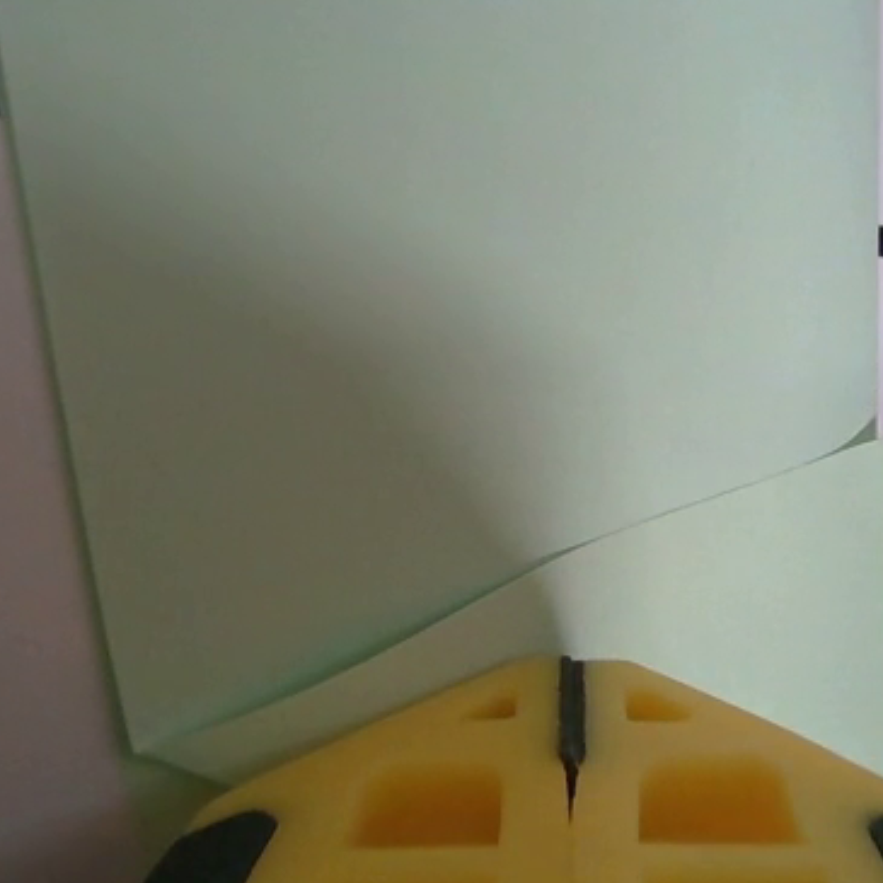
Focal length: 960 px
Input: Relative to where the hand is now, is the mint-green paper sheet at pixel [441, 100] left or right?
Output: left
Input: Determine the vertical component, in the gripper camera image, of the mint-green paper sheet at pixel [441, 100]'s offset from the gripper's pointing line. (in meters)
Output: up by 0.056
